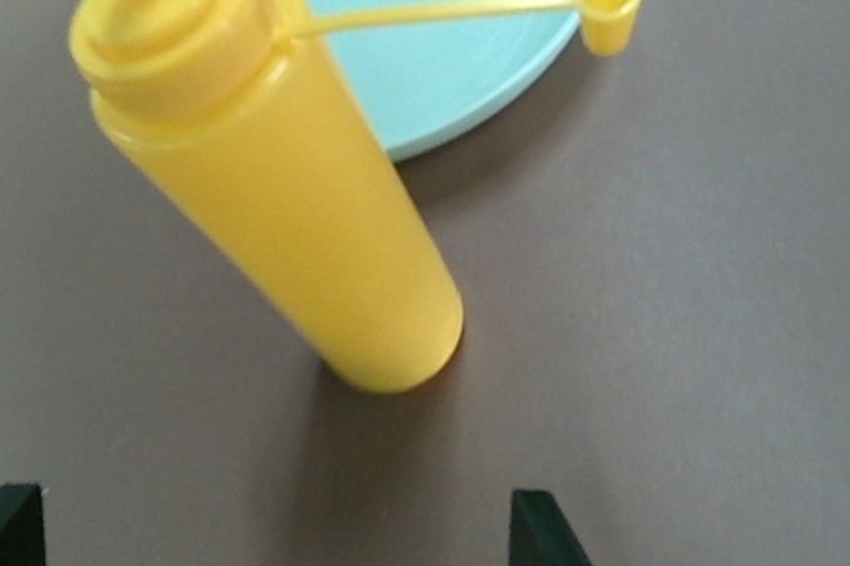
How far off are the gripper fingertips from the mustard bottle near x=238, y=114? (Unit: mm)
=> About 81 millimetres from the mustard bottle near x=238, y=114.
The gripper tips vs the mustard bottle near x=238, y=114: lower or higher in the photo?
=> The gripper tips are lower in the photo.
